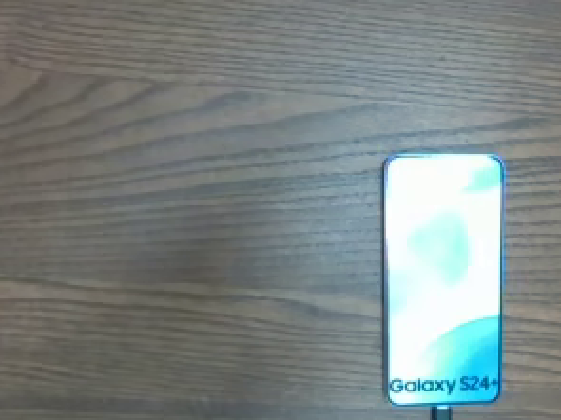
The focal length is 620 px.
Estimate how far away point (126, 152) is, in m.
0.37
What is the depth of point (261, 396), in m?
0.39
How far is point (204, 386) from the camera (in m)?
0.39
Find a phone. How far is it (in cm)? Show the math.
Pixel: (442, 187)
Edges: (444, 154), (444, 403)
Size in pixels = 403 - 154 = 249 px
Real size ≈ 15.7 cm
Distance from the camera = focal length × real size / size in pixels = 620 × 15.7 / 249 = 39.1 cm
